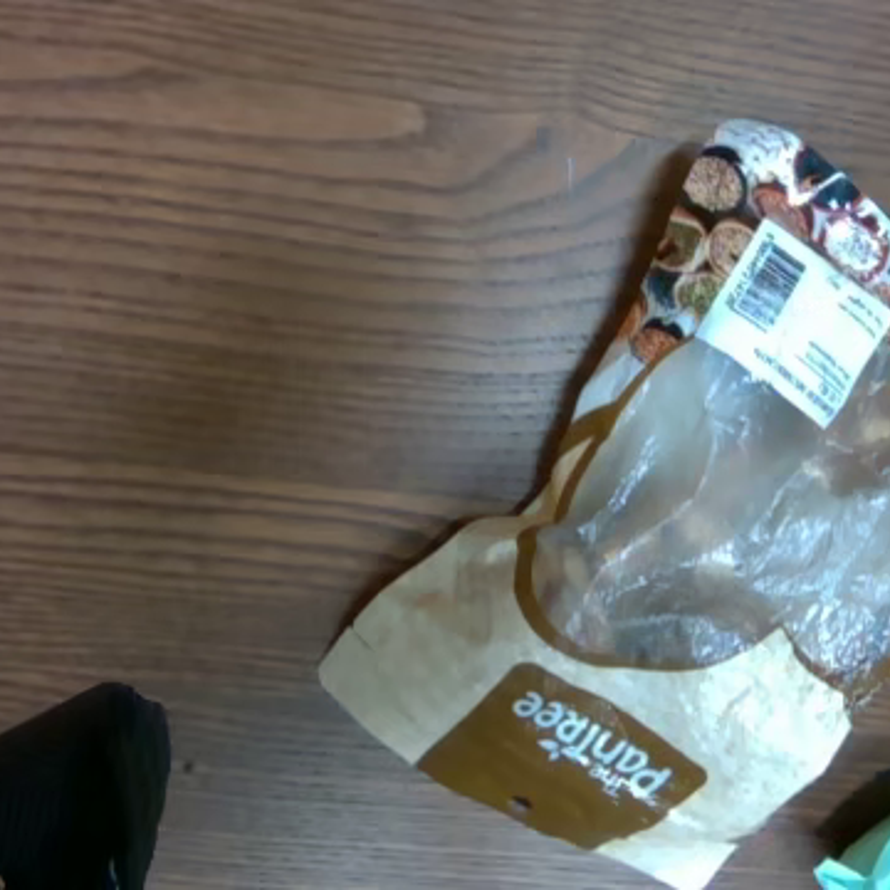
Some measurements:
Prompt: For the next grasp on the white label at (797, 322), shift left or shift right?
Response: Right

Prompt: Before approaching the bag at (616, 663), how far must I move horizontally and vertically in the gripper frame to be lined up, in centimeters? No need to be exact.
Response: Right by 2 centimeters, down by 8 centimeters

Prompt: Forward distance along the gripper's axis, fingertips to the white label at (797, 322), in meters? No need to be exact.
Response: Roughly 0.14 meters

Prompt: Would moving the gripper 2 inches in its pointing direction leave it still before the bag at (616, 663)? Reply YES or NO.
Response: YES

